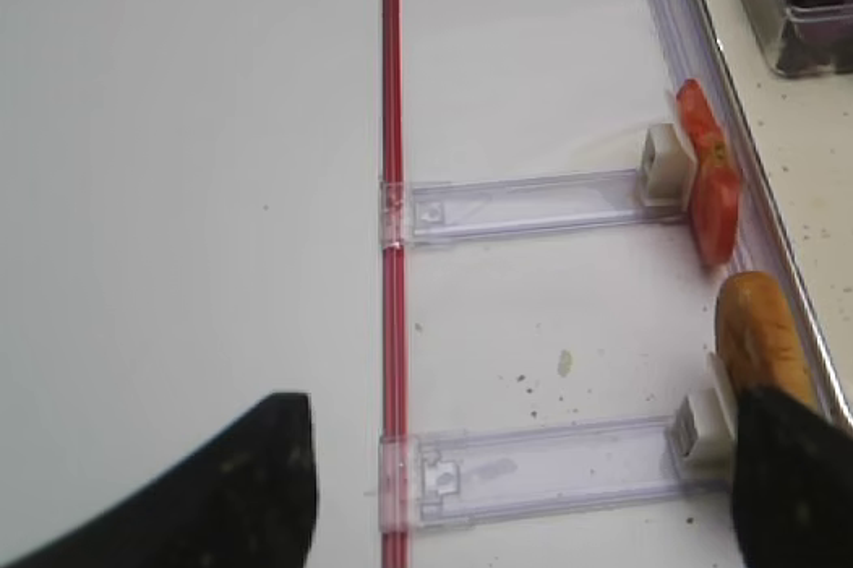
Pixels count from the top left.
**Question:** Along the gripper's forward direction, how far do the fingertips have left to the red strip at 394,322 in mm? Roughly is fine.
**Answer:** 234mm.

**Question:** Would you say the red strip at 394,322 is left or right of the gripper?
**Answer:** Left.

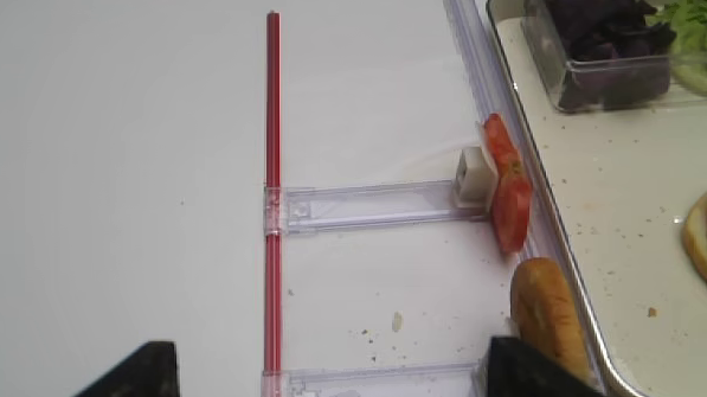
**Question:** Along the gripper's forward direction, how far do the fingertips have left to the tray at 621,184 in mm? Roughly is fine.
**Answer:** 287mm.

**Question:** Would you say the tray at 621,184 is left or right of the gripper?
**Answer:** Right.

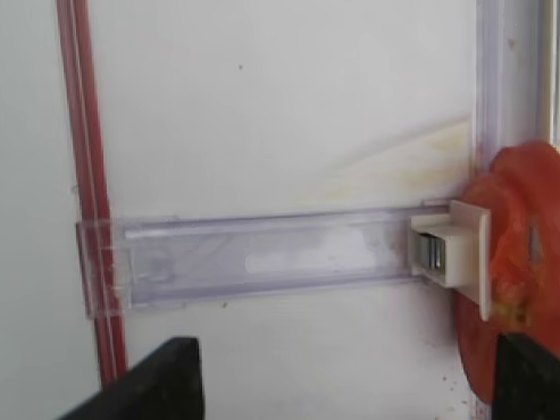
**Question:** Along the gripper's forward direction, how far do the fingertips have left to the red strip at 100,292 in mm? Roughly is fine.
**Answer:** 102mm.

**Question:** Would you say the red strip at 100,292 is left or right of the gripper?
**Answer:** Left.

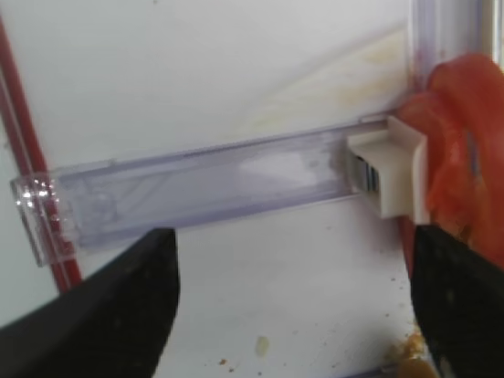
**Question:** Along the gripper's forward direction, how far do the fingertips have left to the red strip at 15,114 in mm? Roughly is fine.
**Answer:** 66mm.

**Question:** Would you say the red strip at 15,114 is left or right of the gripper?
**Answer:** Left.

